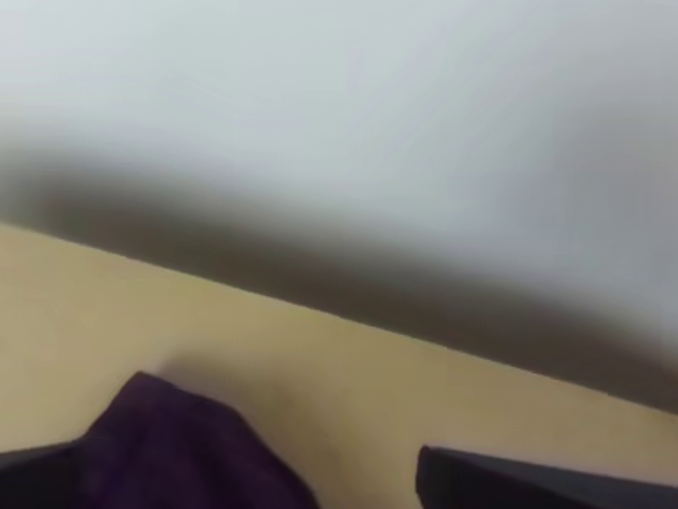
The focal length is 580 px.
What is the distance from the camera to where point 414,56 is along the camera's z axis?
402mm

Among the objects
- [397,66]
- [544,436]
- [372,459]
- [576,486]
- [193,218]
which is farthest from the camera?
[193,218]

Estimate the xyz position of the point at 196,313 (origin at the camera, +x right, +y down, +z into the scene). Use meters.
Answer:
(-0.074, 0.031, 0.294)

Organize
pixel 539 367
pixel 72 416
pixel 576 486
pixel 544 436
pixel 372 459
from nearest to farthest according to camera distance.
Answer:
1. pixel 576 486
2. pixel 72 416
3. pixel 372 459
4. pixel 544 436
5. pixel 539 367

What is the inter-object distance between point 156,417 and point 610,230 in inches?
16.67

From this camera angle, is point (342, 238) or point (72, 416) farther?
point (342, 238)

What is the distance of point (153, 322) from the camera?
28.0 centimetres

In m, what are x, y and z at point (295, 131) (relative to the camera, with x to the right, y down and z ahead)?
(-0.033, -0.098, 0.451)

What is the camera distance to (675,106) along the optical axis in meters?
0.40

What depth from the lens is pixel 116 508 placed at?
202mm

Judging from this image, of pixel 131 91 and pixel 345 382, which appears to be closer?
pixel 345 382

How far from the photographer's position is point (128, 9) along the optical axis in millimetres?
386

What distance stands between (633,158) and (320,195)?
0.889 ft

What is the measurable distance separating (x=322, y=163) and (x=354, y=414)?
0.24 meters

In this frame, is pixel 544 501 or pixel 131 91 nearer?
pixel 544 501

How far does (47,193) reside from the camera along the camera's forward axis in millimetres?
502

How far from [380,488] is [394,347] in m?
0.09

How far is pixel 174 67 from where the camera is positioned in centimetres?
41.8

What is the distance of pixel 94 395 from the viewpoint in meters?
0.24

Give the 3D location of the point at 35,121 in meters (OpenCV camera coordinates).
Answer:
(-0.262, -0.124, 0.452)

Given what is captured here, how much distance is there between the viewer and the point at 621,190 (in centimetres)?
45.8

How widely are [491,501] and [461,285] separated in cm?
47.5

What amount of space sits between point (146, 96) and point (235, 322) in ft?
0.77
